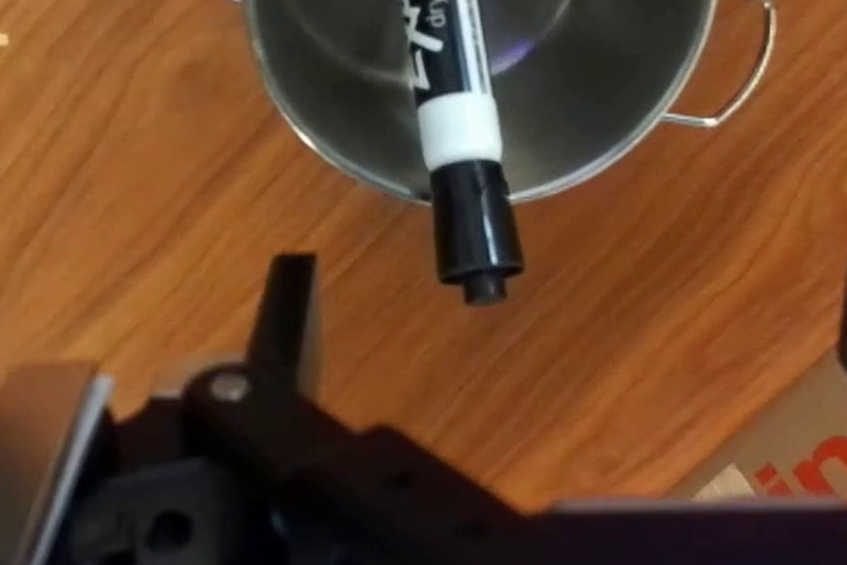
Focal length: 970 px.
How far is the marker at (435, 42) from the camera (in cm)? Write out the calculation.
Actual size: about 1.5 cm
Opposite edges: (408, 46), (483, 36)
Apparent size = sqrt((483 - 408)^2 + (46 - 36)^2) = 76 px
Distance from the camera = focal length * actual size / apparent size = 970 * 1.5 / 76 = 19.1 cm
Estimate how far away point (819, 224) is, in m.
0.310
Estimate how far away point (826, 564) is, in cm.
9.1
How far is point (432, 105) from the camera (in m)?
0.186
